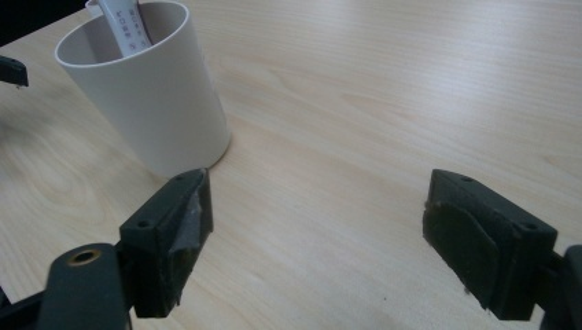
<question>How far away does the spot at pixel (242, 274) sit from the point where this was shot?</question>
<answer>0.166 m or so.</answer>
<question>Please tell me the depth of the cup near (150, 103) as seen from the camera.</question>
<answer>0.170 m.</answer>
